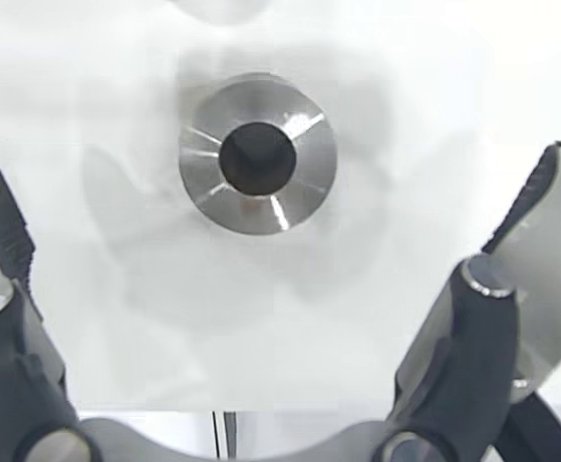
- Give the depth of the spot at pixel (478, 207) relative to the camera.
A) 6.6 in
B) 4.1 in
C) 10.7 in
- A)
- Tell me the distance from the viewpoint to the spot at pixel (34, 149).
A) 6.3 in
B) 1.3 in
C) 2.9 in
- A)
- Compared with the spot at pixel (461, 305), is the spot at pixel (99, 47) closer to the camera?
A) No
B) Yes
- A)
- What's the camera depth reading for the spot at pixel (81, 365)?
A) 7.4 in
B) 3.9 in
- A)
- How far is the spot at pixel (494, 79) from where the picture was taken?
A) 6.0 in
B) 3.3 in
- A)
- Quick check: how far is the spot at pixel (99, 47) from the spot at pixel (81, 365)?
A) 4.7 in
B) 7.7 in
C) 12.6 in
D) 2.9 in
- A)
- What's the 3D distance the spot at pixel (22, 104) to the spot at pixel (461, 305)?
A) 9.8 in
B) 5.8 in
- B)
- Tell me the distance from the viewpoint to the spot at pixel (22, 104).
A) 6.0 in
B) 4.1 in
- A)
